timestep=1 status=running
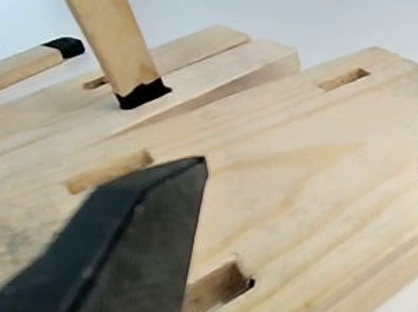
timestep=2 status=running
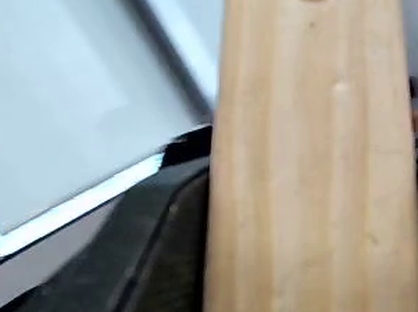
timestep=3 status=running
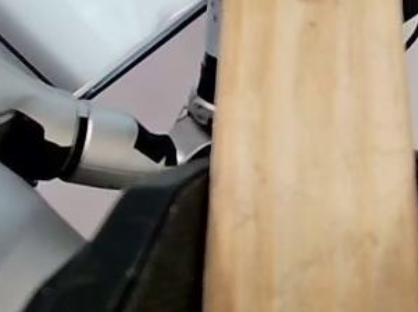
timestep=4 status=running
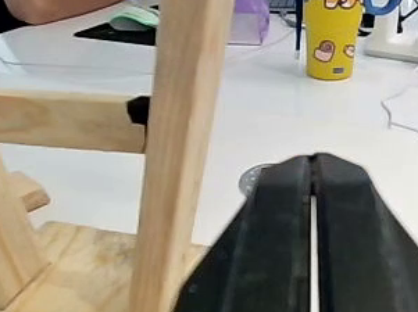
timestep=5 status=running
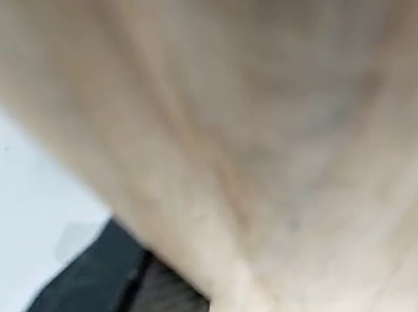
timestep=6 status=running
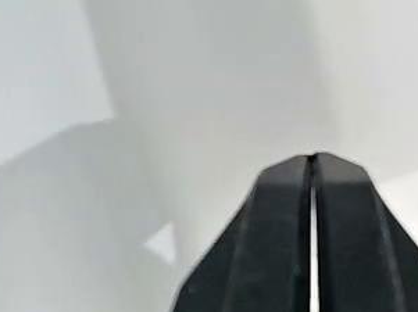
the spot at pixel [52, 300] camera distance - 10.8 cm
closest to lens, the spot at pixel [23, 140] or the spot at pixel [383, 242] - the spot at pixel [383, 242]
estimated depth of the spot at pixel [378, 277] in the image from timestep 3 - 6.9 cm
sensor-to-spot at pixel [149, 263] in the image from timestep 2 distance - 6.3 cm
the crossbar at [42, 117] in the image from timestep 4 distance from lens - 20.3 cm
